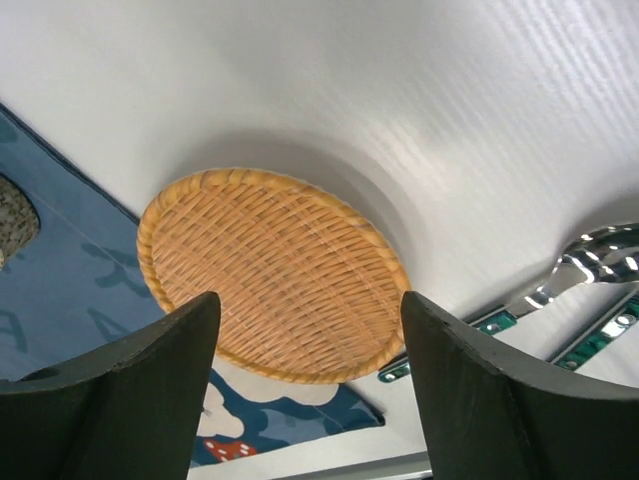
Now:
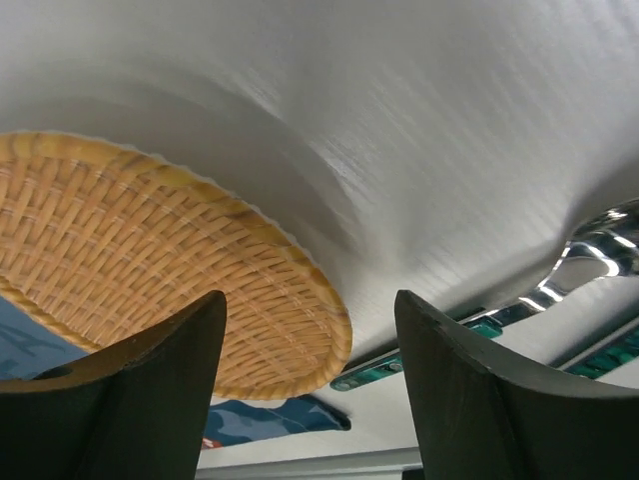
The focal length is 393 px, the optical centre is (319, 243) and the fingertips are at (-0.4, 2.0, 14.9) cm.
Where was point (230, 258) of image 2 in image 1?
[334, 260]
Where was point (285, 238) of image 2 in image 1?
[385, 243]
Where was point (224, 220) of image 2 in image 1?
[346, 230]
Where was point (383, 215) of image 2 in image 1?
[442, 230]
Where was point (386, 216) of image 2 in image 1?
[443, 231]
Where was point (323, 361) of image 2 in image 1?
[385, 345]
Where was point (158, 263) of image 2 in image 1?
[273, 264]
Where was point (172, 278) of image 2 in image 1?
[279, 277]
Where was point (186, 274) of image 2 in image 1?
[292, 274]
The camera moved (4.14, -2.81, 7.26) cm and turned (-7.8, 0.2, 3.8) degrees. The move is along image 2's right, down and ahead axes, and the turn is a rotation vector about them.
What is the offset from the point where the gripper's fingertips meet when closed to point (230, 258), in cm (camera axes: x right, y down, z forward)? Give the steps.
Same point in image 1: (334, 260)
Lens distortion: small
Without the rotation = (334, 260) rotated by (7.8, -0.2, -3.8) degrees = (332, 205)
Shift in x = 332 − 230 = 102 px
Pixels from centre = 332 − 319 = 13 px
Depth = (focal length × move right − pixels from centre × move ahead) / shift = (393 × 4.14 − 13 × 7.26) / 102 = (1627.02 − 94.38) / 102 = 1532.64 / 102 = 15.0 cm
Right of the camera = (x − centre x) × depth / focal length = (230 − 319) × 15.0 / 393 = -3.4 cm
Down from the camera = (y − centre y) × depth / focal length = (258 − 243) × 15.0 / 393 = 0.6 cm
From the fingertips = (right, down, depth) − fingertips = (-3.4, 0.6, 15.0) − (-0.4, 2.0, 14.9) = (-3.0, -1.4, 0.1) cm
If I closed now, would that point be between the fingertips? maybe
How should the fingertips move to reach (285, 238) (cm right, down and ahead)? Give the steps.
Same point in image 1: (385, 243)
Lens distortion: small
Without the rotation = (385, 243) rotated by (7.8, -0.2, -3.8) degrees = (382, 185)
Shift in x = 382 − 285 = 97 px
Pixels from centre = 382 − 319 = 63 px
Depth = (focal length × move right − pixels from centre × move ahead) / shift = (393 × 4.14 − 63 × 7.26) / 97 = (1627.02 − 457.38) / 97 = 1169.64 / 97 = 12.1 cm
Right of the camera = (x − centre x) × depth / focal length = (285 − 319) × 12.1 / 393 = -1.0 cm
Down from the camera = (y − centre y) × depth / focal length = (238 − 243) × 12.1 / 393 = -0.2 cm
From the fingertips = (right, down, depth) − fingertips = (-1.0, -0.2, 12.1) − (-0.4, 2.0, 14.9) = (-0.6, -2.2, -2.8) cm
If I closed now, would that point be between the fingertips? no
